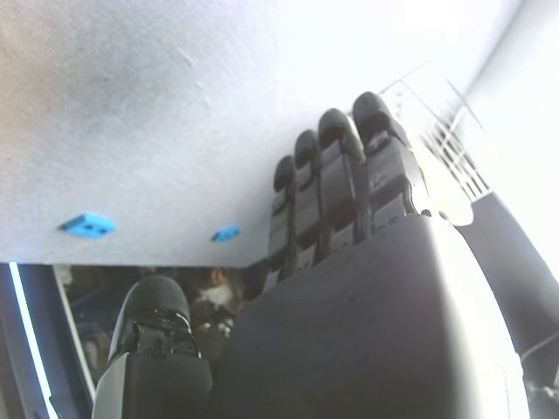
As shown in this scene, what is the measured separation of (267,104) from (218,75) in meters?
0.062

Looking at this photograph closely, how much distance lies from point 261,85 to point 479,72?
0.373 m

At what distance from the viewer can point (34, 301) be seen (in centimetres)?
47.9

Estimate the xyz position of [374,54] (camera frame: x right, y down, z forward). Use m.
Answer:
(0.070, -0.158, 0.269)

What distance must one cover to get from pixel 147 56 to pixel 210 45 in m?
0.039

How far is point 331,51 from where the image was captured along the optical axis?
0.782 ft

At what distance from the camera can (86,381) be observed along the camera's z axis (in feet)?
1.626

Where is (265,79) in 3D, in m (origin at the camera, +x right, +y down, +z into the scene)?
(-0.027, -0.115, 0.232)

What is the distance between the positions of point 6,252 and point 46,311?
306 millimetres

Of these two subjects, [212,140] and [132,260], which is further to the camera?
[132,260]

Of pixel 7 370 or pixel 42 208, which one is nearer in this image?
pixel 42 208

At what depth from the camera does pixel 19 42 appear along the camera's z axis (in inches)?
5.09

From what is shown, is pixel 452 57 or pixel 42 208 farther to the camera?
pixel 452 57

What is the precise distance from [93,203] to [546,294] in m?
0.776

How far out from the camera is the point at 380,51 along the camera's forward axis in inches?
10.68

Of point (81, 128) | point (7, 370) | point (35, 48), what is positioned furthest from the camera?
point (7, 370)

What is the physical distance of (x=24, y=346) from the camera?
0.429 metres

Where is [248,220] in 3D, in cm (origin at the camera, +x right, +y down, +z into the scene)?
(-9.3, -0.5, 52.8)

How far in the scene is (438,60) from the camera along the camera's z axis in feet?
1.105

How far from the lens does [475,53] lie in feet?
1.201

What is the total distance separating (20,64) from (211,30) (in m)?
0.100

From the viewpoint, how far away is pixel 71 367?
1.587ft

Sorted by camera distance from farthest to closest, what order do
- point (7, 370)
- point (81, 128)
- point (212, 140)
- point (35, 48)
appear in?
point (7, 370) > point (212, 140) > point (81, 128) > point (35, 48)
